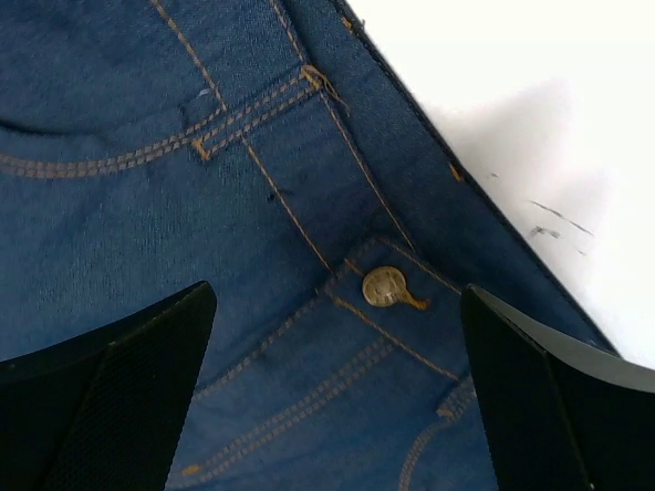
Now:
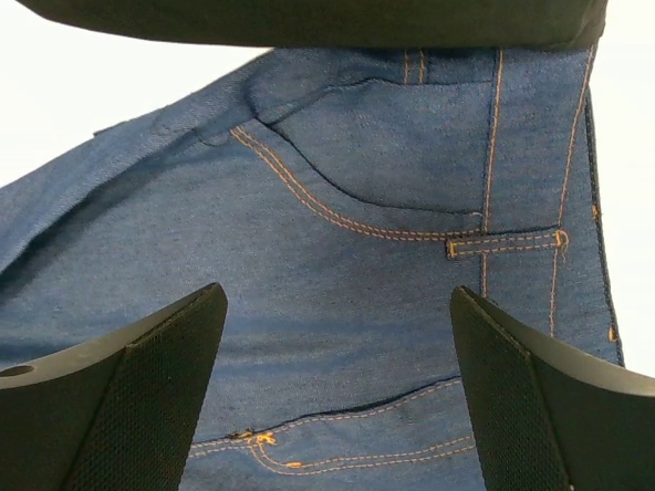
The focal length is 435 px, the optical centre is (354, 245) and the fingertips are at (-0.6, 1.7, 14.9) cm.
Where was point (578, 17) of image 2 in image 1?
out of view
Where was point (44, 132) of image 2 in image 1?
out of view
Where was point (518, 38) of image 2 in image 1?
out of view
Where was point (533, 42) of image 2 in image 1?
out of view
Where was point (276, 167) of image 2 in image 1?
out of view
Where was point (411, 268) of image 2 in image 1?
[175, 193]
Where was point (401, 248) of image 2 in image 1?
[146, 174]
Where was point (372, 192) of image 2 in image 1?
[77, 120]
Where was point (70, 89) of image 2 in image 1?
out of view
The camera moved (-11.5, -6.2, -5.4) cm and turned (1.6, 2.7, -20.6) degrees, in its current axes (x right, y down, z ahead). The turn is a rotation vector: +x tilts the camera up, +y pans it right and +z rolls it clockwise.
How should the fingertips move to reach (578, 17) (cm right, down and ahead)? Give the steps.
Same point in image 1: out of view, so can't triangulate
Depth by eye ≈ 18.0 cm
Right of the camera ≈ 9.4 cm
Down from the camera ≈ -9.6 cm
From the fingertips = (right, down, depth) - fingertips = (9.4, -9.6, 18.0) - (-0.6, 1.7, 14.9) = (10.0, -11.3, 3.1) cm
Would the fingertips close on that exact spot? no
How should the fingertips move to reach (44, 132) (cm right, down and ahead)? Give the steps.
Same point in image 1: out of view, so can't triangulate
Depth by eye ≈ 23.0 cm
Right of the camera ≈ -16.6 cm
Down from the camera ≈ -6.1 cm
From the fingertips = (right, down, depth) - fingertips = (-16.6, -6.1, 23.0) - (-0.6, 1.7, 14.9) = (-16.0, -7.8, 8.1) cm
Would the fingertips close on that exact spot? no
